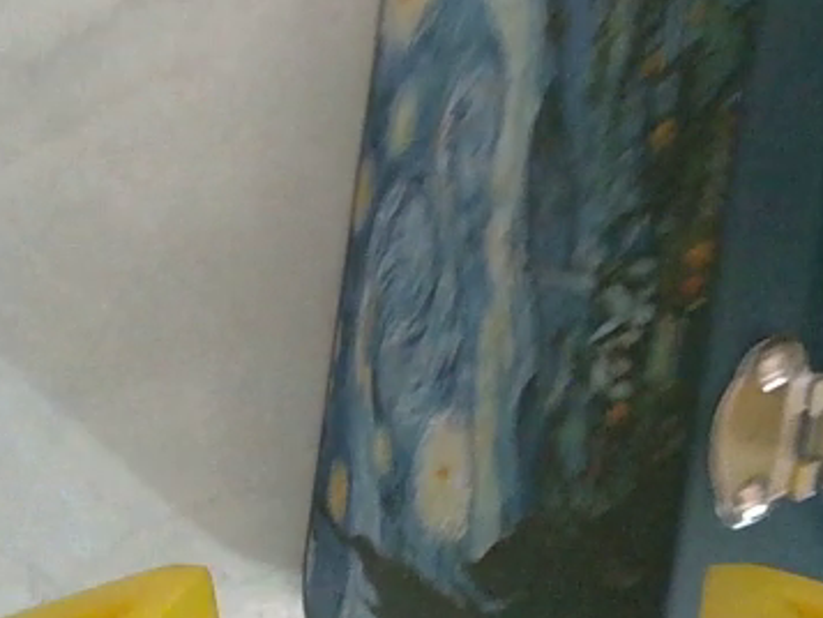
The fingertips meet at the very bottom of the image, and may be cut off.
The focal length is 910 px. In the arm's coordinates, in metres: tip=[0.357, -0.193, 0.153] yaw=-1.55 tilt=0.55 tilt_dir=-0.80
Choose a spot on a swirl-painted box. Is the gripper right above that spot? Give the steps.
Swirl-painted box: pixel (704, 38)
Where the gripper would land: (225, 376)
Gap right in the image ≈ 0.037 m
Gap up in the image ≈ 0.061 m
Image right, in the arm's axes = (cos(yaw), sin(yaw)) = (cos(-1.55), sin(-1.55)) = (0.021, -1.000)
Image up, in the arm's axes = (-sin(yaw), cos(yaw)) = (1.000, 0.021)
Move = gap right × image right + gap up × image up = 0.037 × (0.021, -1.000) + 0.061 × (1.000, 0.021) = (0.062, -0.036) m
Goal = tip + move = (0.357, -0.193) + (0.062, -0.036) = (0.419, -0.229) m
Length of the move = √(0.062² + (-0.036)²) = 0.072 m
Lined up (within 0.02 m)? 0.072 ≥ 0.02, so no
